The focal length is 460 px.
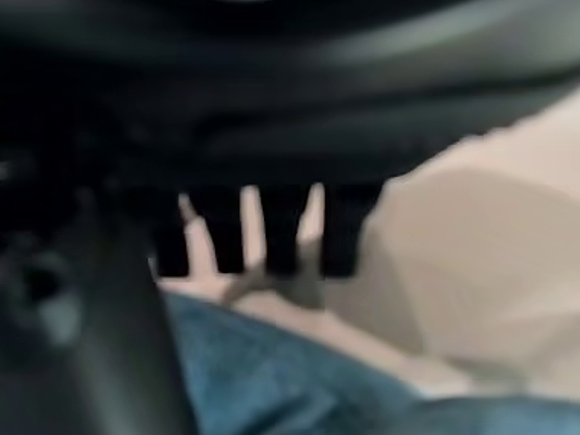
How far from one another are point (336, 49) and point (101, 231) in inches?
1.62

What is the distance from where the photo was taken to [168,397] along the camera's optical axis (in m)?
0.079

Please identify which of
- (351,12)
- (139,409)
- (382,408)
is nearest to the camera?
(351,12)

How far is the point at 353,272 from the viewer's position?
5.71 inches

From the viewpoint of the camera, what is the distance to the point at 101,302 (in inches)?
2.58

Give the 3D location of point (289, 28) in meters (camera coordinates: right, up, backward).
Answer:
(0.000, 0.020, -0.051)

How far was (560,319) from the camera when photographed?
0.188 metres

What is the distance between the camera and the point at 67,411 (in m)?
0.064

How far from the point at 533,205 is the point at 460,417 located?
4.77 inches

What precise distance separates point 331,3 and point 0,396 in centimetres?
6.6

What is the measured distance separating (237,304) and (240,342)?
0.338 feet

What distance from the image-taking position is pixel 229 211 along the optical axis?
0.128m

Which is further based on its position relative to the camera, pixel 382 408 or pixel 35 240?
pixel 382 408

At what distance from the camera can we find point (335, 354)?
0.144 m

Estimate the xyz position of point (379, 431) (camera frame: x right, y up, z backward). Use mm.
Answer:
(24, -59, -121)

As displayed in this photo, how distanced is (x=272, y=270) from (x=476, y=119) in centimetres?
10.2

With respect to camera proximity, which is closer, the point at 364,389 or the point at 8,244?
the point at 8,244

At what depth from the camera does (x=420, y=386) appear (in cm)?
19.9

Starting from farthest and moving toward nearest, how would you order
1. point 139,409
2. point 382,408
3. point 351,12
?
point 382,408
point 139,409
point 351,12

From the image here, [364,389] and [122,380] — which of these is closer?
[122,380]

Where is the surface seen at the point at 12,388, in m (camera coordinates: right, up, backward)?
(-0.039, -0.024, -0.061)

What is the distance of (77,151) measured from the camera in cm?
6.5
